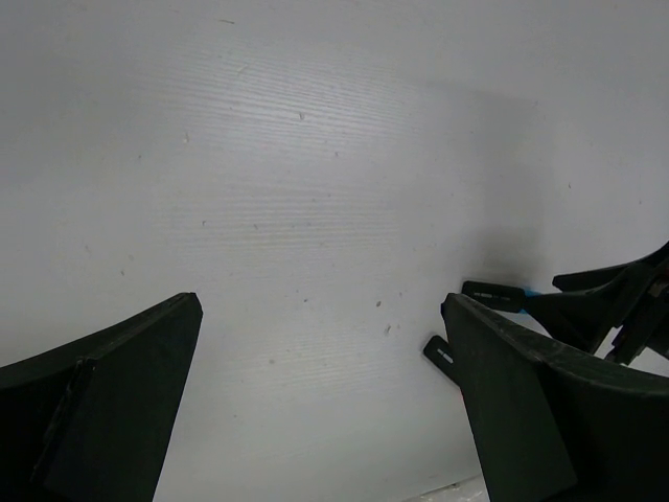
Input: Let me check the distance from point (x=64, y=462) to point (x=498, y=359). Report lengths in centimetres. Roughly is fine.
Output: 10
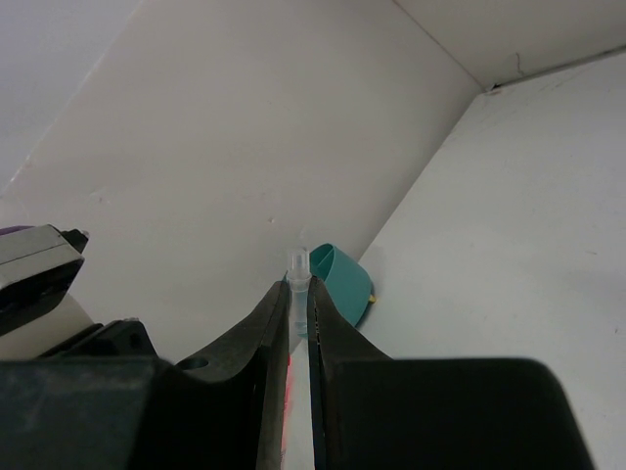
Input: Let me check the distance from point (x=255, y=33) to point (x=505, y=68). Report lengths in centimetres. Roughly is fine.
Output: 44
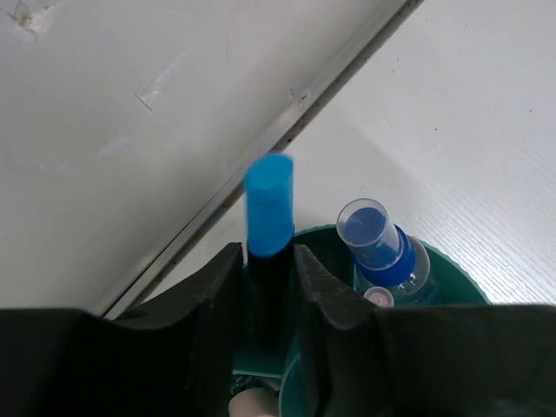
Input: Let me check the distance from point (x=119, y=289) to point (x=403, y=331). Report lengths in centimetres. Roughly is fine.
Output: 32
